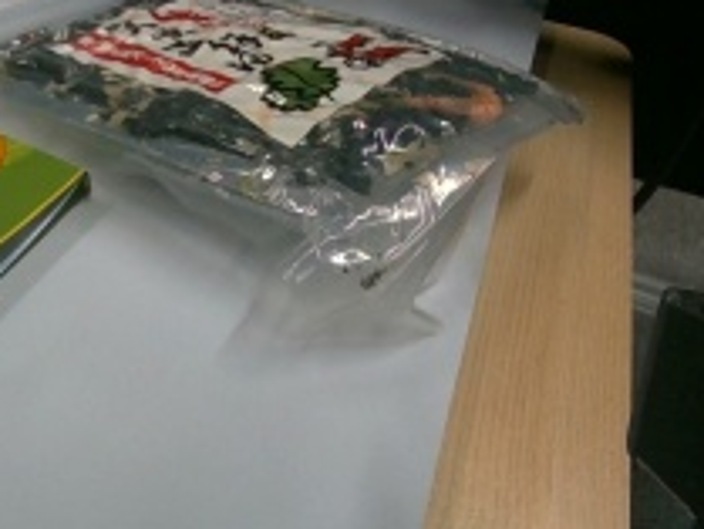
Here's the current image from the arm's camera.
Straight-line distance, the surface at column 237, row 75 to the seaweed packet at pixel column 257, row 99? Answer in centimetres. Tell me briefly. Close to 1.6 cm.
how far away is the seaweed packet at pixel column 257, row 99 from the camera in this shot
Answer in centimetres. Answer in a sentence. It's 23.9 cm away.
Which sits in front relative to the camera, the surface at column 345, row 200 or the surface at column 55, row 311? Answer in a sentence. Pretty sure it's the surface at column 55, row 311.
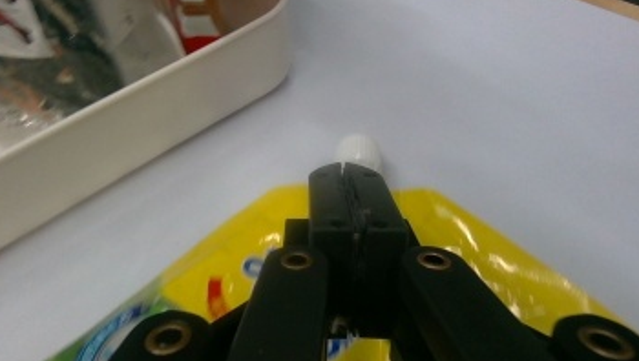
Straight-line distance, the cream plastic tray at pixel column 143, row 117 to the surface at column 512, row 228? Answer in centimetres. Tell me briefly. Close to 16.0 cm.
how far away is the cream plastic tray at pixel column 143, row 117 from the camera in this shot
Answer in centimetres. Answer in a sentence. It's 16.9 cm away.
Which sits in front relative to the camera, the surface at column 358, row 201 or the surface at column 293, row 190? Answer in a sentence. Pretty sure it's the surface at column 358, row 201.
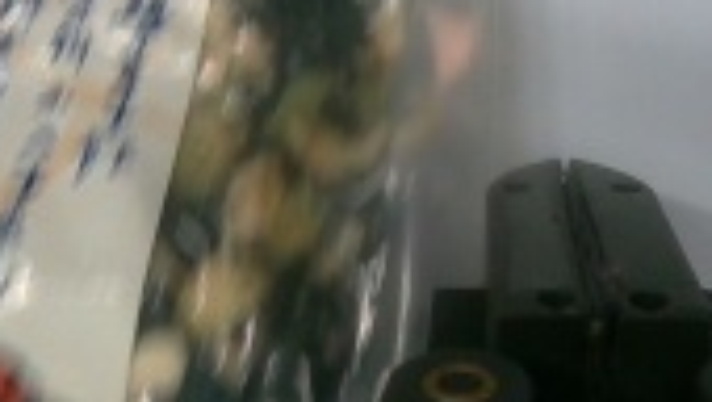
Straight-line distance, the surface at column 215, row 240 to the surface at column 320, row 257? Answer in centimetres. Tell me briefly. Close to 1.1 cm.
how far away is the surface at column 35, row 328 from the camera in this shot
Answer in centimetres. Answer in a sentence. It's 9.6 cm away.
